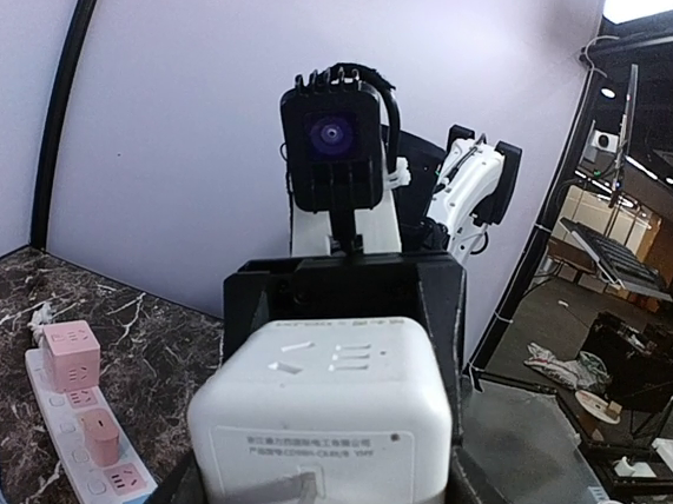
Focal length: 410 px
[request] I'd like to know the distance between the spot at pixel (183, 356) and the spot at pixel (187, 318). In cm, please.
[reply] ~11.7 cm
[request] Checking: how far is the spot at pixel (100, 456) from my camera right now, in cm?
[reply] ~30.7 cm
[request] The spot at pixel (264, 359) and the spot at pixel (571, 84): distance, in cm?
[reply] ~83.0 cm
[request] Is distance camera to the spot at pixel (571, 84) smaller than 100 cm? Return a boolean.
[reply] true
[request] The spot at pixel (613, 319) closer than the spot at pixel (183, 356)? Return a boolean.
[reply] false
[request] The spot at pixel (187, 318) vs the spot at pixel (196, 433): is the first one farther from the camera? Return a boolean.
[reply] true
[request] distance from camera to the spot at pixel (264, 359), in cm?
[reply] ~9.3 cm
